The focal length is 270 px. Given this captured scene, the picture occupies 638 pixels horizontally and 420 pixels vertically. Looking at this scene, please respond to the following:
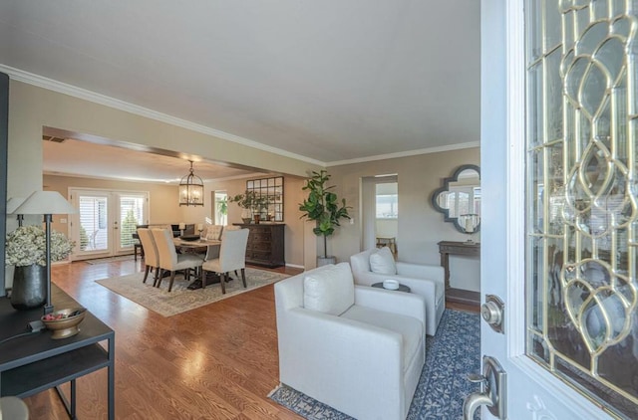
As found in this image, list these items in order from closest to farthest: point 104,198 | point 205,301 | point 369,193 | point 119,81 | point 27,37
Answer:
1. point 27,37
2. point 119,81
3. point 205,301
4. point 369,193
5. point 104,198

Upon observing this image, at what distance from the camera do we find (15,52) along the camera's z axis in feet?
6.02

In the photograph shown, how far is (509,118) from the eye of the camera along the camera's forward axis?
59cm

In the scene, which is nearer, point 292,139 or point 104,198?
point 292,139

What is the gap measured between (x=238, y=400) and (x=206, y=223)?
7069mm

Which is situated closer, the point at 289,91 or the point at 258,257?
the point at 289,91

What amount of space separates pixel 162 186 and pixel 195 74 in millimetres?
8127

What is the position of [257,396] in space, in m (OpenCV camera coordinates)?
(-0.44, 1.35, 1.91)

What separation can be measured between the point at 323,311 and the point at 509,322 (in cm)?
156

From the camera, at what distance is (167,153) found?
3211 mm

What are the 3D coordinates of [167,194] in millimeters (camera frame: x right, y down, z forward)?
(-5190, -531, 9109)

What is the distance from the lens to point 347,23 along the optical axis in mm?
1577

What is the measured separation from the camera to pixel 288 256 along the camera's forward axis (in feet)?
21.4

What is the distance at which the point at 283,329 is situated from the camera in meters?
1.98

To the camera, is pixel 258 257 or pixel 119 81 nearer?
pixel 119 81

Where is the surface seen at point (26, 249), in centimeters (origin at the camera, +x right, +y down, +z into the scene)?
(-188, 25, 171)

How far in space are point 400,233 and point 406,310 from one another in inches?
109

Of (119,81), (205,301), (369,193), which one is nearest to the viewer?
(119,81)

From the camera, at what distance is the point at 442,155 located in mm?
4457

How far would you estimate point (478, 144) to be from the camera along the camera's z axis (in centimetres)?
417

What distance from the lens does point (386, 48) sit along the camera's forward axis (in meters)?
1.81

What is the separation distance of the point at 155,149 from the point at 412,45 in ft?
9.21

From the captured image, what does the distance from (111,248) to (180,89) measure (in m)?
7.67
